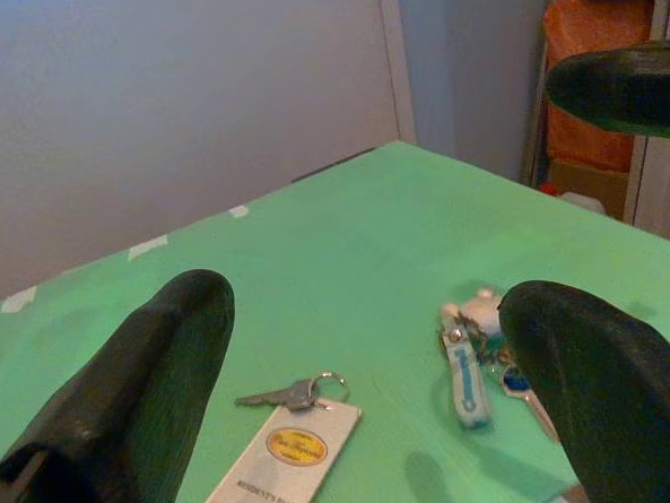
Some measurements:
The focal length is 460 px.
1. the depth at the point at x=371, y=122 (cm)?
83.0 cm
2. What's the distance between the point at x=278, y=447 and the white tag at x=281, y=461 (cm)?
1.0 cm
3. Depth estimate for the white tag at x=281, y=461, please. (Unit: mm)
238 mm
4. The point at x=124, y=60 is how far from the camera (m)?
0.634 m
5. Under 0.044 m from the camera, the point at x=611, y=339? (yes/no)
no
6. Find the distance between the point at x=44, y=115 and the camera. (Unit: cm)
61.7 cm
